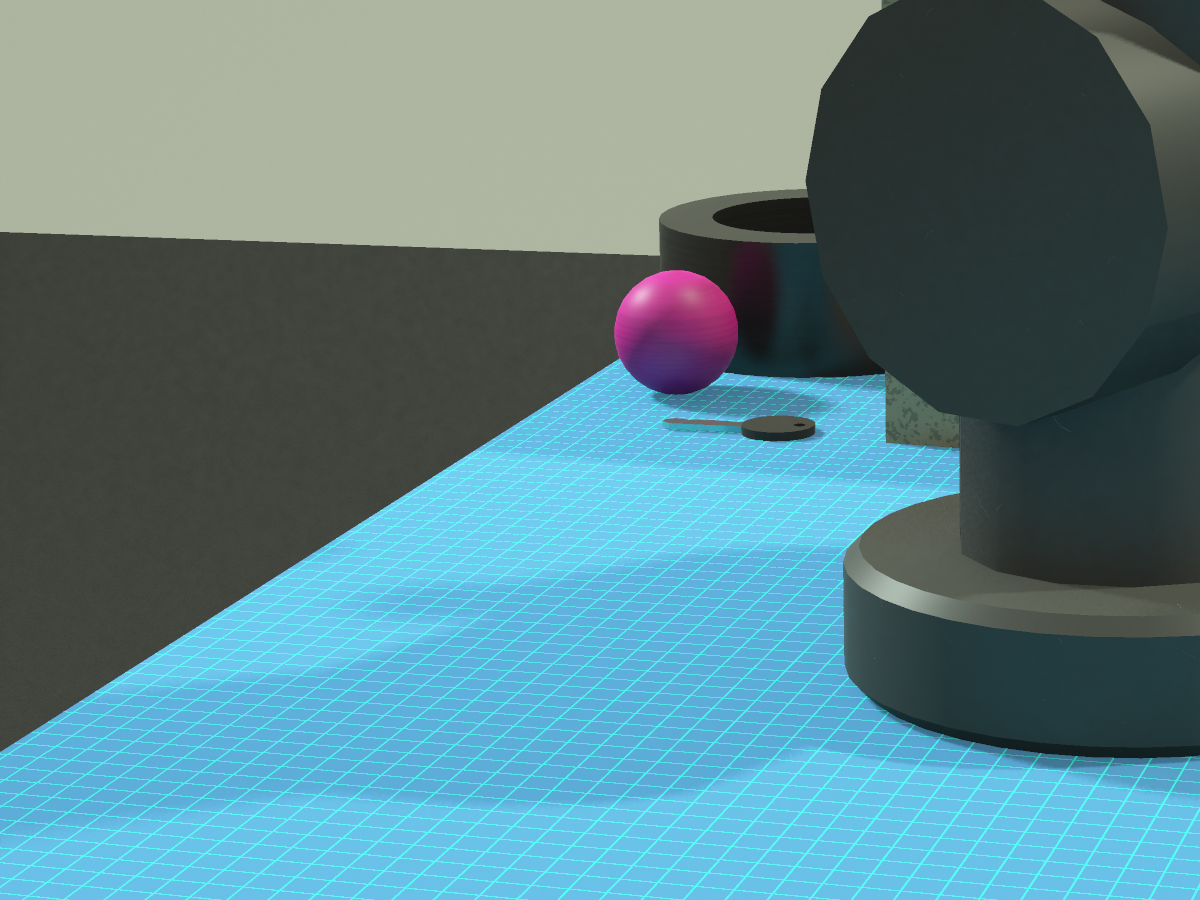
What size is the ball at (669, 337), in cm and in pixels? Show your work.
Physical span ~ 4.2 cm
Edges: (632, 375), (719, 288)
Span in pixels = sqrt((719 - 632)**2 + (375 - 288)**2) = 123 px
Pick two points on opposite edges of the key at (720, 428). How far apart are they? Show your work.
Physical span ~ 5.0 cm
Edges: (668, 428), (814, 428)
Span in pixels = 814 - 668 = 146 px
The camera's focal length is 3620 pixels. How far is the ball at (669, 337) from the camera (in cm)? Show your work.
Distance = focal length * physical span / span in pixels = 3620 * 4.2 / 123 = 123.6 cm
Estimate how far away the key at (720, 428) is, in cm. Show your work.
Distance = focal length * physical span / span in pixels = 3620 * 5.0 / 146 = 124.0 cm
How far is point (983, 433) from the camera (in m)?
0.89
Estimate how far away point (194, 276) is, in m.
6.08
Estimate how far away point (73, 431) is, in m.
4.98
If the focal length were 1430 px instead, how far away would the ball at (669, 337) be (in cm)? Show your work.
Distance = focal length * physical span / span in pixels = 1430 * 4.2 / 123 = 48.8 cm
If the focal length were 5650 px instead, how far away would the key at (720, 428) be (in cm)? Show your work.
Distance = focal length * physical span / span in pixels = 5650 * 5.0 / 146 = 193.5 cm
